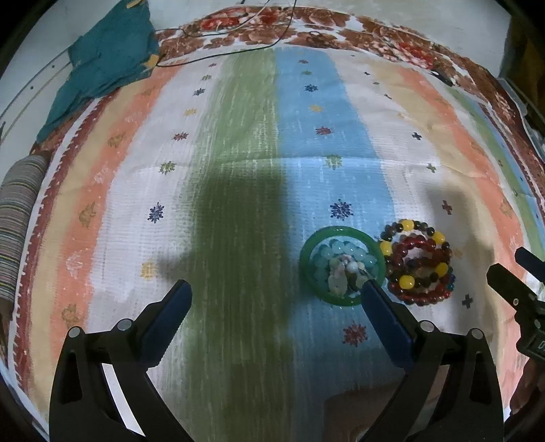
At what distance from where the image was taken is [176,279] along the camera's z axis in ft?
0.53

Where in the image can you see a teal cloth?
[105,64]

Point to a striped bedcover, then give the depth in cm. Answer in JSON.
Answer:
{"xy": [238, 153], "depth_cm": 22.4}

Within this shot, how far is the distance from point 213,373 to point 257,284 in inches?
3.34

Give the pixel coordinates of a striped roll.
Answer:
[17,217]

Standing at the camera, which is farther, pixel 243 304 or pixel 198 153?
pixel 198 153

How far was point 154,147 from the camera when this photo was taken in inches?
9.08

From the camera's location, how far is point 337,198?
0.656 ft

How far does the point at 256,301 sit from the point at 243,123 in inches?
8.40

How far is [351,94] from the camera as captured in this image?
0.28 m

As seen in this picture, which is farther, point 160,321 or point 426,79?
point 426,79

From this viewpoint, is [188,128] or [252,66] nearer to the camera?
[188,128]

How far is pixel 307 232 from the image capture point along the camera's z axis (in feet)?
0.61

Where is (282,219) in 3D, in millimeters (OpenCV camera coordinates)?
(6, -4, 191)

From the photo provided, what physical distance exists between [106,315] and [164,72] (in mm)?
501

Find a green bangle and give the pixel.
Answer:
(308,251)

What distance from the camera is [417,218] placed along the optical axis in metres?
0.19

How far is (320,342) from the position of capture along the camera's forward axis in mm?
145

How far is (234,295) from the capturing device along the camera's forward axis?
0.16m

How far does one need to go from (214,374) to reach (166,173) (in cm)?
20.9

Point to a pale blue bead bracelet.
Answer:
(336, 250)

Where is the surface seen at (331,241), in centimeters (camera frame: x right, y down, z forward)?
(4.9, 1.5, 18.1)
